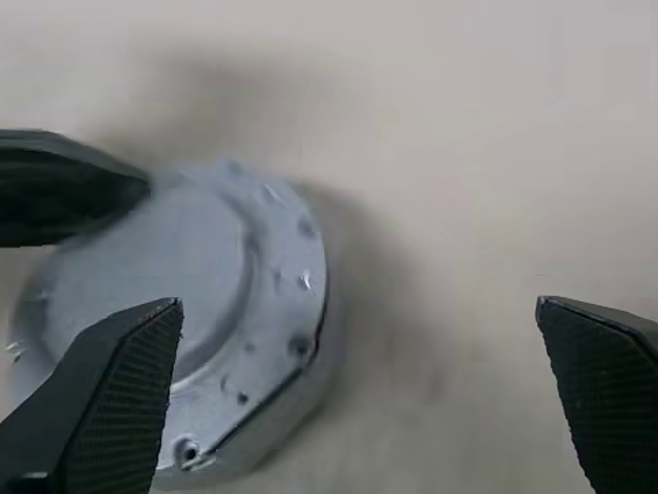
Query: Estimate the depth separation of the spot at (x=187, y=474) relative to the spot at (x=140, y=486).
a. 3.9 cm
b. 8.6 cm
c. 2.6 cm
d. 5.8 cm
Result: a
Query: whether the spot at (x=265, y=339) is farther from the viewer than the spot at (x=417, y=311)
a. Yes
b. No
Result: b
Query: Is the spot at (x=414, y=322) or the spot at (x=73, y=392) the nearer one?
a. the spot at (x=73, y=392)
b. the spot at (x=414, y=322)
Result: a
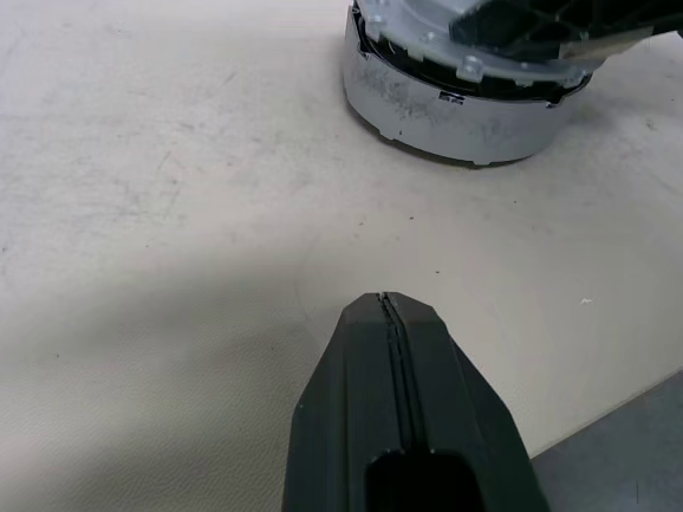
Query: Estimate the depth separation of the motor housing at pixel (x=460, y=108) relative to the spot at (x=650, y=388).
a. 6.4 cm
b. 4.0 cm
c. 2.5 cm
d. 10.1 cm
Result: c
Query: whether the spot at (x=664, y=140) is farther from the viewer than the spot at (x=59, y=413)
a. No
b. Yes
Result: b
Query: Is the spot at (x=271, y=140) or the spot at (x=545, y=40) the nearer one?
a. the spot at (x=545, y=40)
b. the spot at (x=271, y=140)
Result: a
